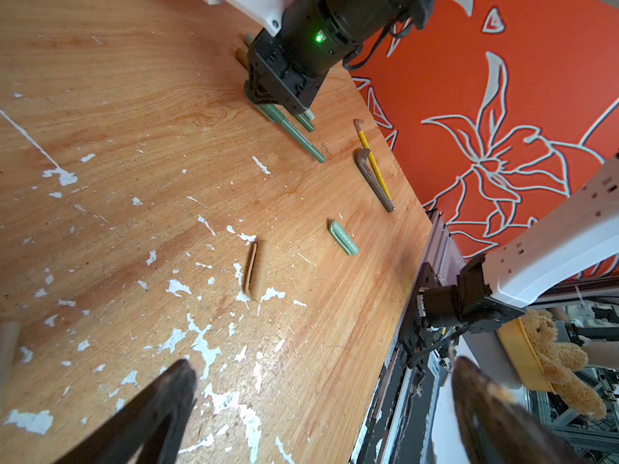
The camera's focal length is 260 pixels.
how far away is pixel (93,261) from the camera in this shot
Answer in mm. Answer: 188 mm
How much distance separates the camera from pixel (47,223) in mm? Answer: 179 mm
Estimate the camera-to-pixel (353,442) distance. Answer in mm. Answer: 291 mm
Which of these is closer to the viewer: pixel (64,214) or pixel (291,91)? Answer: pixel (64,214)
